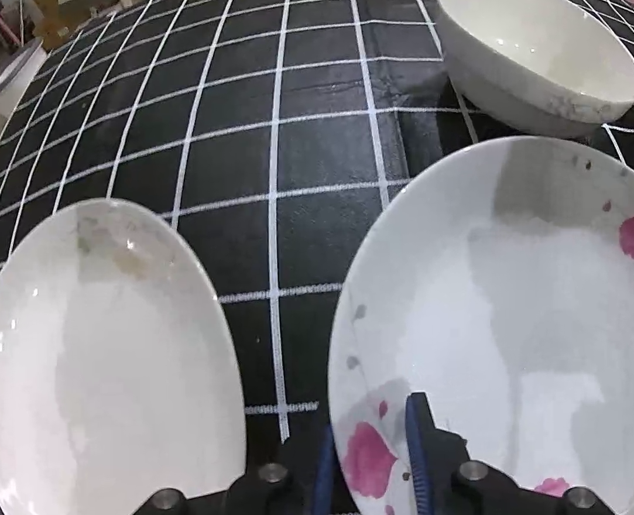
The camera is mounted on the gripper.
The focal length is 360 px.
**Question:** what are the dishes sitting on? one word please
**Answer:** table

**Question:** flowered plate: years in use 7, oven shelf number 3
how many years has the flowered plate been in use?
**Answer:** it's been in use for 7 years.

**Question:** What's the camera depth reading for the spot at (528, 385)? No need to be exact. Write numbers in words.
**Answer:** Five inches.

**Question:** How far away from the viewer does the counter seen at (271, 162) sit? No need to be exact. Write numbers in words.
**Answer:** Seven inches.

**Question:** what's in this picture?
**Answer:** a gripper reaches over a black surface with a white grid, with a plain-looking white plate, a plate with pink flowers and a white bowl on it.

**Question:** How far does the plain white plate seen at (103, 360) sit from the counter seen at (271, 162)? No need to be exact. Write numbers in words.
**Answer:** Five inches.

